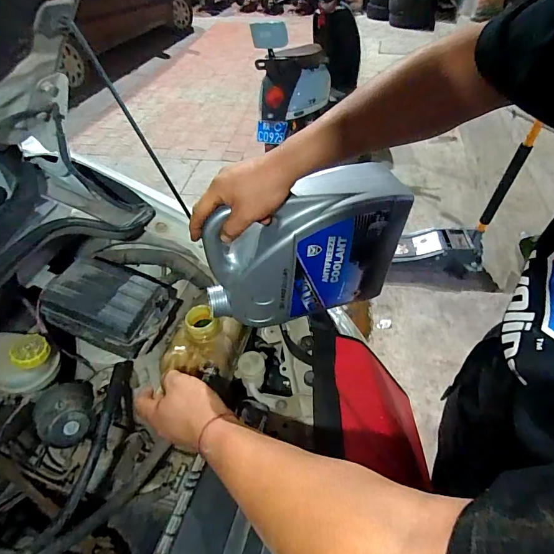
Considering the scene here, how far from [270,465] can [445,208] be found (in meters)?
2.329

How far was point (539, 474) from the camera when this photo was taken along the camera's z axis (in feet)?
0.649

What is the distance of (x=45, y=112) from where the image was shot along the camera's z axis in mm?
523

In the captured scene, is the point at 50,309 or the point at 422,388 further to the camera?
the point at 422,388

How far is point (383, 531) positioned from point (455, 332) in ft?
4.785

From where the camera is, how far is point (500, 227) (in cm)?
205.8

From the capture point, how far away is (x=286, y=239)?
45.7cm

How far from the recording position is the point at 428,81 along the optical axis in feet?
1.134

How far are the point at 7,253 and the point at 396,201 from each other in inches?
19.93

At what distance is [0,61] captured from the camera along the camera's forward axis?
0.385m

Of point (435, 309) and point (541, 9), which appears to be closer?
point (541, 9)

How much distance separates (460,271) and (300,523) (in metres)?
1.753

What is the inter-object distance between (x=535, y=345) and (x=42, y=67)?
615 mm

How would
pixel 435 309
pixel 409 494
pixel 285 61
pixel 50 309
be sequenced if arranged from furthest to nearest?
pixel 285 61, pixel 435 309, pixel 50 309, pixel 409 494

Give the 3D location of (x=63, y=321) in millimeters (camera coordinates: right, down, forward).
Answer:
(-317, 63, 569)

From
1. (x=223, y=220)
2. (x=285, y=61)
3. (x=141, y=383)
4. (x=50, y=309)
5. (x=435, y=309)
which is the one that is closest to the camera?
(x=223, y=220)

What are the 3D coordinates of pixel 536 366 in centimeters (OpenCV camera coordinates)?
(20.1, 6.8, 27.8)

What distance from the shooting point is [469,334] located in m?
1.488

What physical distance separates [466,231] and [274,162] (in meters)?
1.746

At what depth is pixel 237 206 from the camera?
1.355ft

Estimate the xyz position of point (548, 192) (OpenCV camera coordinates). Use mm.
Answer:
(1551, -484, 1955)

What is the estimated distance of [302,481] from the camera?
0.281 meters
